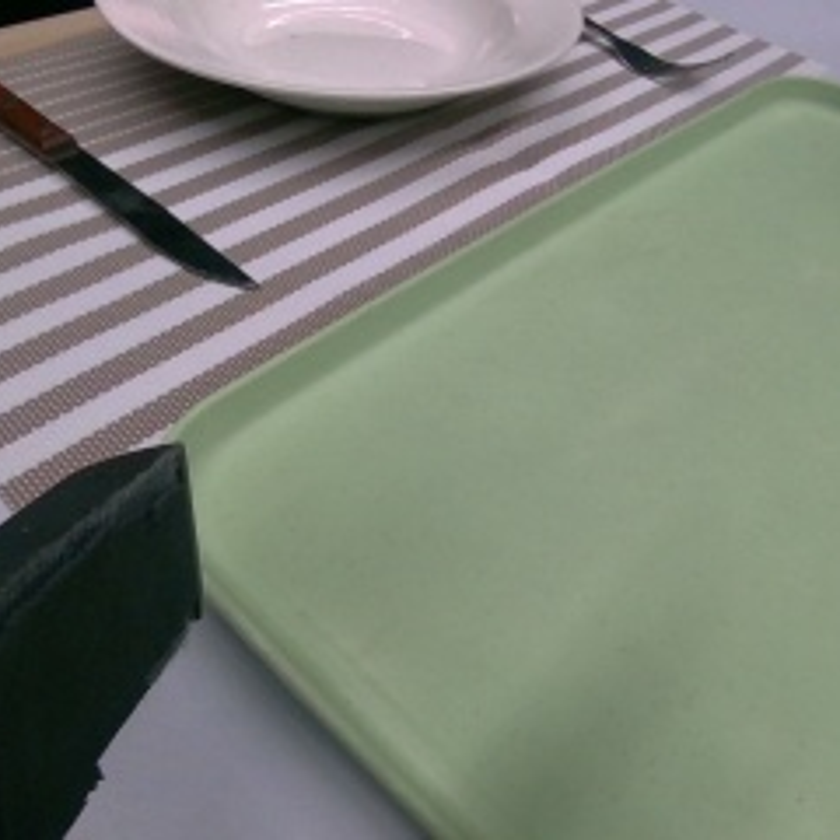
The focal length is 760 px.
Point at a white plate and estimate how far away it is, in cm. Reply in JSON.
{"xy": [355, 57], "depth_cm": 35.7}
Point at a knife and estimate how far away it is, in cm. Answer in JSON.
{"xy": [1, 110], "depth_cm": 29.2}
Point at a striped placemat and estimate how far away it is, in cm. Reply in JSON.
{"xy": [54, 337], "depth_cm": 22.9}
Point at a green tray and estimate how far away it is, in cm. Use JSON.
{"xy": [575, 491], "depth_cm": 20.8}
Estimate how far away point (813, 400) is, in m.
0.240
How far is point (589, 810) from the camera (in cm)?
15.4
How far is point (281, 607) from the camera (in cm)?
17.7
